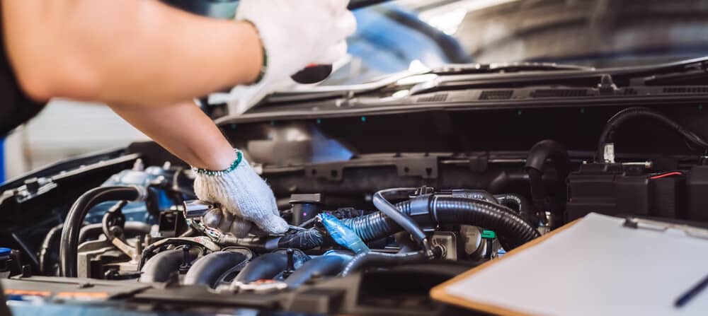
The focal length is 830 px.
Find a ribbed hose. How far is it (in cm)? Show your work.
Position in the image: (389, 227)
Opposite edges: (219, 241), (520, 215)
Size in the image = √((520 − 219)² + (241 − 215)²) = 302 px
Real size ≈ 40.8 cm
Distance from the camera = focal length × real size ÷ size in the image = 830 × 40.8 ÷ 302 = 112.1 cm
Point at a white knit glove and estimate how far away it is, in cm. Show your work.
Position in the image: (239, 201)
Opposite edges: (196, 172), (286, 230)
Size in the image = √((286 − 196)² + (230 − 172)²) = 107 px
Real size ≈ 15.2 cm
Distance from the camera = focal length × real size ÷ size in the image = 830 × 15.2 ÷ 107 = 117.9 cm
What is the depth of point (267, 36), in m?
0.803
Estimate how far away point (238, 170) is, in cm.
114.4
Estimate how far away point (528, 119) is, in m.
1.358
